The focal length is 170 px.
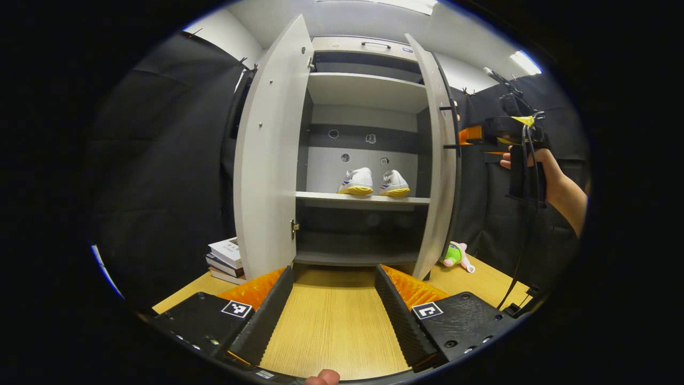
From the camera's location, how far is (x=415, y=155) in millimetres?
713

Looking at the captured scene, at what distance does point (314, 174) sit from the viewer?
72.8 cm

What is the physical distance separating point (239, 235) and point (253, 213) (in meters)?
0.049

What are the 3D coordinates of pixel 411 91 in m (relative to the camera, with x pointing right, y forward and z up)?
(0.250, 0.467, 0.412)

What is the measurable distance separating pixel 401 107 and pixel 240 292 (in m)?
0.807

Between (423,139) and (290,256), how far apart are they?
0.708m

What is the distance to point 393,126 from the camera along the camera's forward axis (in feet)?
2.284

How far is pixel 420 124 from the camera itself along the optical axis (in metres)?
0.644

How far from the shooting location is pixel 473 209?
0.727m

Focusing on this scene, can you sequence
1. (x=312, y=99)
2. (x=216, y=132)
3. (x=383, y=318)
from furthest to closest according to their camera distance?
1. (x=216, y=132)
2. (x=312, y=99)
3. (x=383, y=318)

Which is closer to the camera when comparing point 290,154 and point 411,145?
point 290,154

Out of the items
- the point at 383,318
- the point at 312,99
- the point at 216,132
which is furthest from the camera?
the point at 216,132

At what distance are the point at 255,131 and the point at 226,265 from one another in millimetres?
515

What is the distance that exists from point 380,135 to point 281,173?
50.9 cm

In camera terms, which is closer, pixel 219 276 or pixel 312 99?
pixel 219 276

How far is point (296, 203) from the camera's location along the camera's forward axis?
54.7 cm

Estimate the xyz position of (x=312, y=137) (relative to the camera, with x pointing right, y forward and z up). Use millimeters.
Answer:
(-123, 701, 276)

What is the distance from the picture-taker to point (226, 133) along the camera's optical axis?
89.1 centimetres

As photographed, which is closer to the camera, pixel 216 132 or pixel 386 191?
pixel 386 191

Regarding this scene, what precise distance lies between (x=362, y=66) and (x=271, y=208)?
0.668 m

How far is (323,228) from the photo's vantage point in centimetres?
77.4

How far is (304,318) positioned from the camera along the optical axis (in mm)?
342

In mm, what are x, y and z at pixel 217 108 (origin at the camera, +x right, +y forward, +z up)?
(-797, 756, 622)
